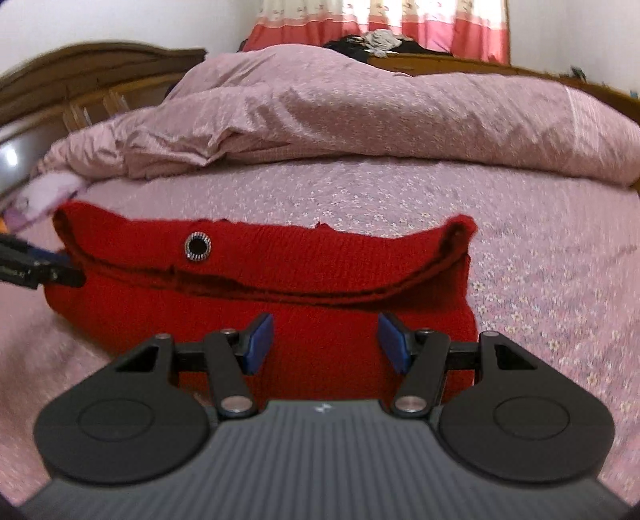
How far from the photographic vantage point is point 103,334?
0.538 ft

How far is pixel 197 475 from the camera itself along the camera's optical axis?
3.4 cm

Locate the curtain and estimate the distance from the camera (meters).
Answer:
(383, 20), 2.040 meters

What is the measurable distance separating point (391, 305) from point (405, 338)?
0.058m

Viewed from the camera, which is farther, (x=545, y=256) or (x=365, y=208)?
(x=365, y=208)

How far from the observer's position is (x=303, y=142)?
55.8cm

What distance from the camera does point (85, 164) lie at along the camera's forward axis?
0.690 m

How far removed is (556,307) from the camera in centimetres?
20.2

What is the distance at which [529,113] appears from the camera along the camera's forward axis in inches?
17.84

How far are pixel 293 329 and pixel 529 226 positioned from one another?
13.27 inches

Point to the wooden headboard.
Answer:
(92, 67)

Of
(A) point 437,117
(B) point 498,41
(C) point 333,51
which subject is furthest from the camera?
(B) point 498,41

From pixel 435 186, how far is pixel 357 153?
196 mm

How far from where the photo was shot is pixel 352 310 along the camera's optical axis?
155 mm

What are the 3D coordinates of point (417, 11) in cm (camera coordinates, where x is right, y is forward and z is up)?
(78.3, 183.7, 197.3)

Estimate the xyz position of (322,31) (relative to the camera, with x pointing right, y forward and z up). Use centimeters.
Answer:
(-1.3, 204.7, 181.2)

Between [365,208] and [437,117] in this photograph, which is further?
[437,117]

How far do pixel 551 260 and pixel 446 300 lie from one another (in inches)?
8.41

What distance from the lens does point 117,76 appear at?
113.2 cm
